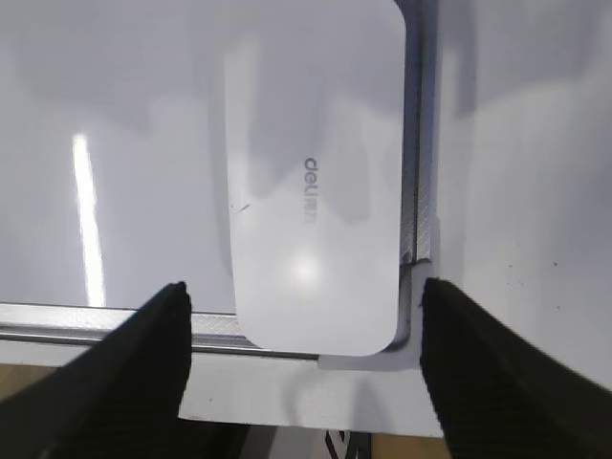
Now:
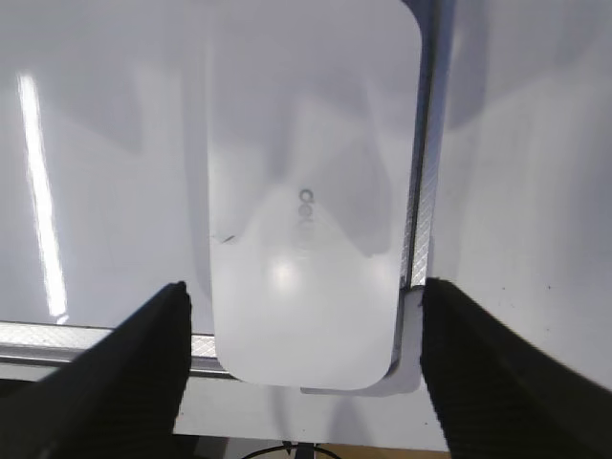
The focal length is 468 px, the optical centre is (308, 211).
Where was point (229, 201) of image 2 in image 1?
[244, 173]
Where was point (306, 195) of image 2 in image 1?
[310, 163]
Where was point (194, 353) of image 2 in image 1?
[219, 333]
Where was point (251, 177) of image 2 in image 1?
[262, 151]
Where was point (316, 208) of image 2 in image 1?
[319, 175]
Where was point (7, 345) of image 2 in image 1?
[51, 326]
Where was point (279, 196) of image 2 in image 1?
[288, 167]
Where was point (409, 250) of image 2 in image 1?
[413, 225]
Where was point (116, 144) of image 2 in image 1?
[149, 140]
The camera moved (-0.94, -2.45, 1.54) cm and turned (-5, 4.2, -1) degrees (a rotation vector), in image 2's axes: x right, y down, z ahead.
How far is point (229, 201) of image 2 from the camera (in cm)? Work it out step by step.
Same point in image 1: (244, 173)
Lens distortion: small
Corrected for the turn = (244, 173) rotated by (5, -4.2, 1) degrees = (209, 129)
Shift in y = 129 - 201 = -72 px
Pixels from centre = 129 - 211 = -82 px
Depth = (focal length · move down - pixels from centre · move ahead) / shift = (468 · (-2.45) - (-82) · 1.54) / (-72) = (-1146.6 - (-126.28)) / (-72) = -1020.32 / (-72) = 14.2 cm
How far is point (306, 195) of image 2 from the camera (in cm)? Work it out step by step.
Same point in image 1: (310, 163)
Lens distortion: small
Corrected for the turn = (310, 163) rotated by (5, -4.2, 1) degrees = (277, 121)
Shift in y = 121 - 195 = -74 px
Pixels from centre = 121 - 211 = -90 px
Depth = (focal length · move down - pixels from centre · move ahead) / shift = (468 · (-2.45) - (-90) · 1.54) / (-74) = (-1146.6 - (-138.6)) / (-74) = -1008 / (-74) = 13.6 cm
